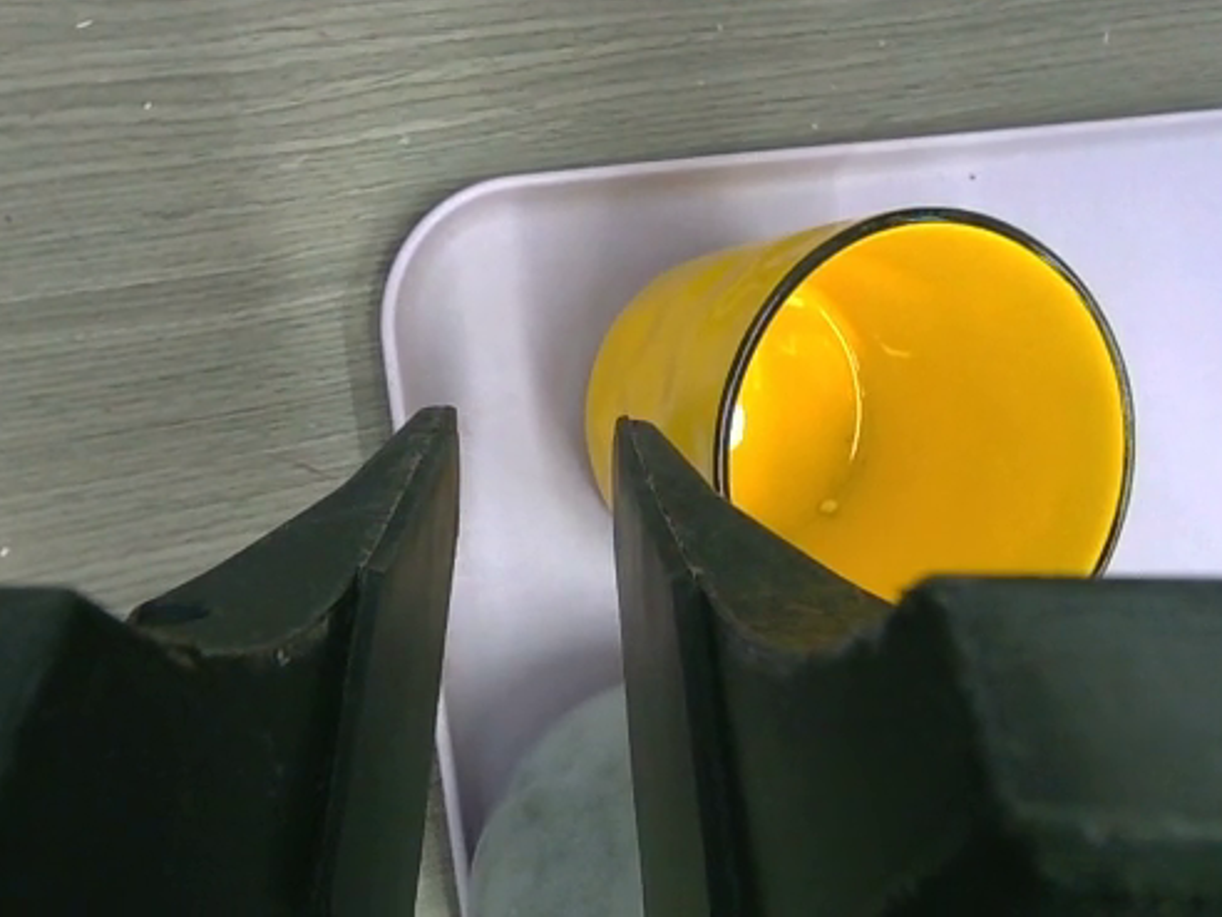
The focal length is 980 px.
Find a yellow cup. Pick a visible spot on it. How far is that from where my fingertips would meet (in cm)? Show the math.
Where the fingertips would meet: at (529, 435), depth ≈ 14.9 cm
Yellow cup: at (900, 383), depth ≈ 23.8 cm
Ahead = object depth - fingertip depth = 23.8 - 14.9 = 8.9 cm
Right of the fingertips ≈ 8.9 cm
Down from the fingertips ≈ -0.2 cm
Distance = √(ahead² + right² + down²) = √(8.9² + 8.9² + (-0.2)²) = 12.6 cm
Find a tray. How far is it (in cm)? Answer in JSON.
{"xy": [1198, 219], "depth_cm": 30.0}
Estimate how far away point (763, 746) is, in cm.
5.5
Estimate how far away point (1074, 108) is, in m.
0.291
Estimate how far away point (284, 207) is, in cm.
22.6
